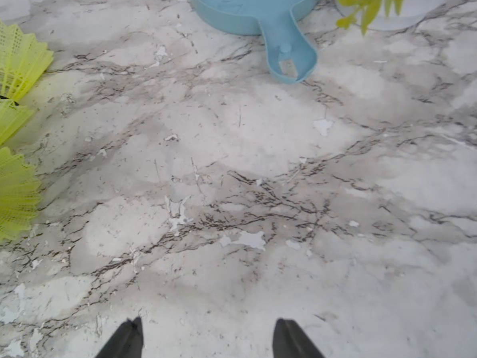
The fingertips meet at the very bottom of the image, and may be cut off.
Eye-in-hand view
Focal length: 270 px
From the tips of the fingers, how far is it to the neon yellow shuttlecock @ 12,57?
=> The gap is 25.9 cm.
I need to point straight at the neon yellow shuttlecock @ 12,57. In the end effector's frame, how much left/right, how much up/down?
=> Move 16.2 cm to the left and 7.6 cm up.
